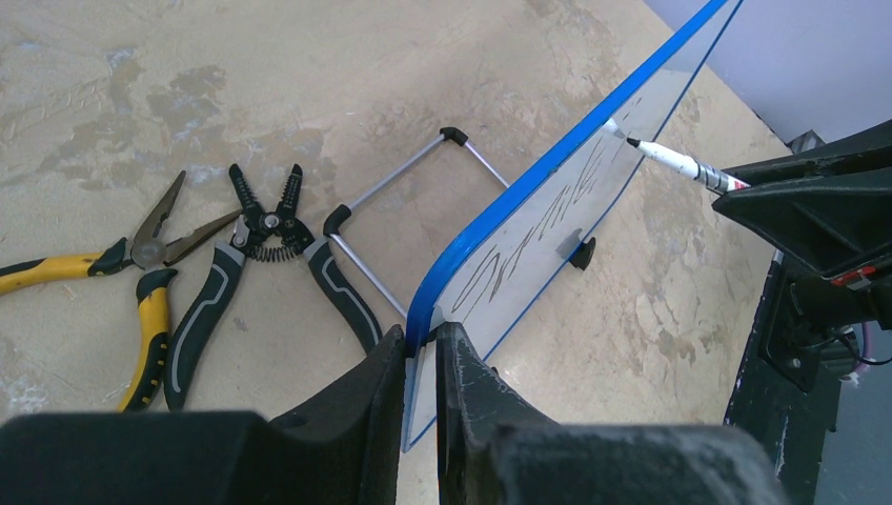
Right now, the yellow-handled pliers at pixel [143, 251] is 0.217 m from the gripper tips.
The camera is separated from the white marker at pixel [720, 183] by 0.245 m.
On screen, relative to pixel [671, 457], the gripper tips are higher.
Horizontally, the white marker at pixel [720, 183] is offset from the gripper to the right.
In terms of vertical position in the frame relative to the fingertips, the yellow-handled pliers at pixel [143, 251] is further up.
